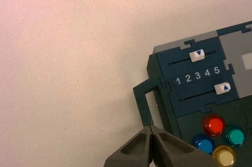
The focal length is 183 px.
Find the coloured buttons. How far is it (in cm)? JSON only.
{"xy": [215, 125], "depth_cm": 25.2}
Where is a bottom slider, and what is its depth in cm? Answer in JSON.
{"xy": [223, 88], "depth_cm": 25.1}
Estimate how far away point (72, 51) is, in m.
0.354
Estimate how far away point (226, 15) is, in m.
0.366
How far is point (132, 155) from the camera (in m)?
0.088
